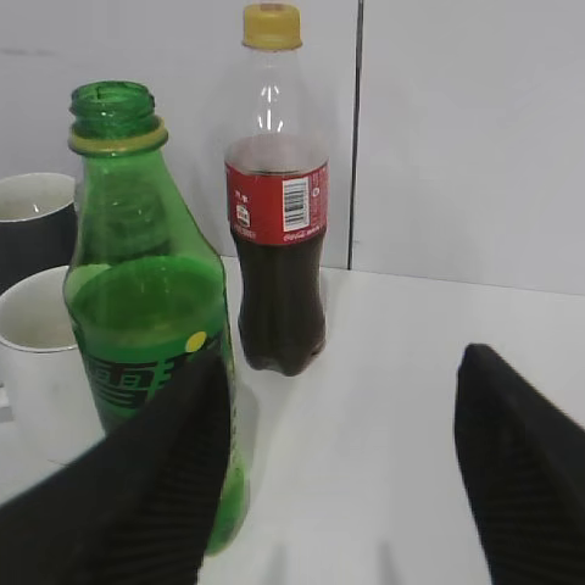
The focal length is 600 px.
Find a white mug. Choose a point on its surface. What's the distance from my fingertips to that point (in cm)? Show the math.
Where the fingertips would meet: pixel (346, 396), depth: about 12.1 cm
White mug: pixel (45, 386), depth: about 33.5 cm
Forward = object depth - fingertip depth = 33.5 - 12.1 = 21.4 cm
Right of the fingertips: about -16.9 cm
Down from the fingertips: about 3.9 cm
Total distance = sqrt(forward^2 + right^2 + down^2) = sqrt(21.4^2 + (-16.9)^2 + 3.9^2) = 27.5 cm
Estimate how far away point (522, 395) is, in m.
0.10
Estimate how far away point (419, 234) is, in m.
0.53
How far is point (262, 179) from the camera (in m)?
0.36
